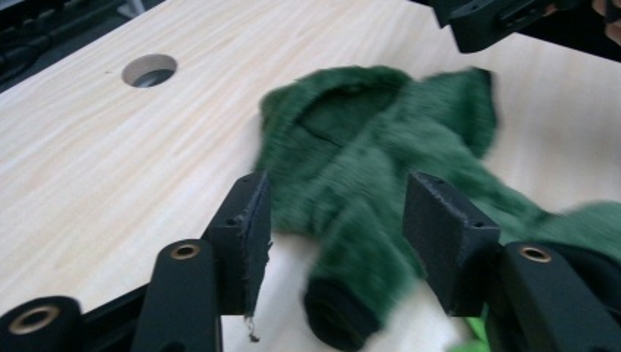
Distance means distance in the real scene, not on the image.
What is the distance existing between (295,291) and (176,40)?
28.0 centimetres

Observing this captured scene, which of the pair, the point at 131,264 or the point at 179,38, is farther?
the point at 179,38

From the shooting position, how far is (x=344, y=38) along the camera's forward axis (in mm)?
324

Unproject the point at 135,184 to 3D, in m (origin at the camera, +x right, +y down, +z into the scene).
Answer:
(-0.124, 0.005, 0.224)

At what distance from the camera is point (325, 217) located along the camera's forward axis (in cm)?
17.9

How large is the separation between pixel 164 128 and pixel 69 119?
0.270 feet

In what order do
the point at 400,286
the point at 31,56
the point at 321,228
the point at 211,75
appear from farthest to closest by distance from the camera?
the point at 31,56, the point at 211,75, the point at 321,228, the point at 400,286

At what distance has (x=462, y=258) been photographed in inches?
2.88

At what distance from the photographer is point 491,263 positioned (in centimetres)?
7.2

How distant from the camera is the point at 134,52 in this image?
1.026 ft

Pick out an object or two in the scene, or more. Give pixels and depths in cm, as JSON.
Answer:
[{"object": "dark cuff", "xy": [340, 314], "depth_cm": 14.3}]

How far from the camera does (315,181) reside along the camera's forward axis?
18.6cm

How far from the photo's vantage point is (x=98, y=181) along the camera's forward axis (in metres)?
0.225

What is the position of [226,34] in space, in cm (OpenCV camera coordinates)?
(-8.8, -14.7, 32.9)

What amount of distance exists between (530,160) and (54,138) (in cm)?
36.9

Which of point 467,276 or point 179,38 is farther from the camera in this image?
point 179,38

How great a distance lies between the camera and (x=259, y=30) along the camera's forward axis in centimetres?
33.3

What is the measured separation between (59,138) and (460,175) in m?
0.293
